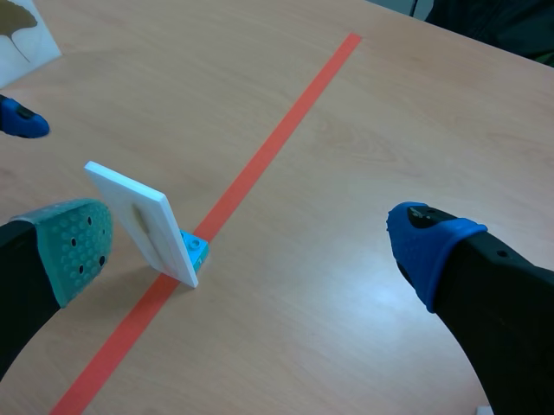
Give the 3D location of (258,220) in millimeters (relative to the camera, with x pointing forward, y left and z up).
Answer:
(343, 24, -14)

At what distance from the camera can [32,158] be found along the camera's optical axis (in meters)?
0.358

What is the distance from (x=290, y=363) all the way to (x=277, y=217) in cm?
13.7

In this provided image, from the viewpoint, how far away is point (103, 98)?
1.332ft

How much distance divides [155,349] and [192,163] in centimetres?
18.9

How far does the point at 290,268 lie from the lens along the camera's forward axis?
32.1cm

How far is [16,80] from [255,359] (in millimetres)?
435

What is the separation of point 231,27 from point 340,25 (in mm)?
163

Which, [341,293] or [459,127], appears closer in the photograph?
[341,293]

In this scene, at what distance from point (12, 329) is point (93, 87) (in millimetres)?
415

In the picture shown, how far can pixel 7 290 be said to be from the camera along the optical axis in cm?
7.5

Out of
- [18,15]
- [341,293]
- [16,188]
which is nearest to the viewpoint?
[341,293]

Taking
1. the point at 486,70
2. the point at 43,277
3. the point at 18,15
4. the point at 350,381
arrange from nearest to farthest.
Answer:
the point at 43,277
the point at 350,381
the point at 18,15
the point at 486,70

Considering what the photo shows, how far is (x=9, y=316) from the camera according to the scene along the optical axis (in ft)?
0.250

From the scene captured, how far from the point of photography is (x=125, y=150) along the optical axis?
37.2 centimetres

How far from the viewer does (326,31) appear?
1.630 feet

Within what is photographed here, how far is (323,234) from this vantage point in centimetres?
34.0

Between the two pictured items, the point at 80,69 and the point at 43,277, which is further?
the point at 80,69

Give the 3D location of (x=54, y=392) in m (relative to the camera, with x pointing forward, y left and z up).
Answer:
(0.259, 0.176, -0.145)

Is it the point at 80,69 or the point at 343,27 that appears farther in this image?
the point at 343,27

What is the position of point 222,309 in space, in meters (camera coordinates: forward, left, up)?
(0.299, 0.053, -0.091)

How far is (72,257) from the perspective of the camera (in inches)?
3.65

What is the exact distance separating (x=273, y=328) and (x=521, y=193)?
12.52 inches
